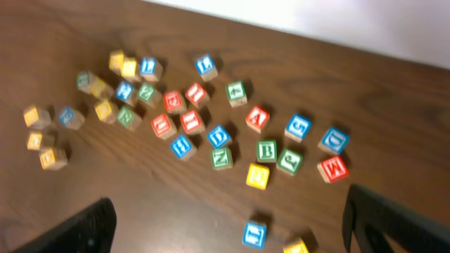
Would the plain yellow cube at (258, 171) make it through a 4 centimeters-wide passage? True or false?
True.
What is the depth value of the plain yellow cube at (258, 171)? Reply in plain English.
Measured from the camera, the plain yellow cube at (258, 171) is 35.1 centimeters away.
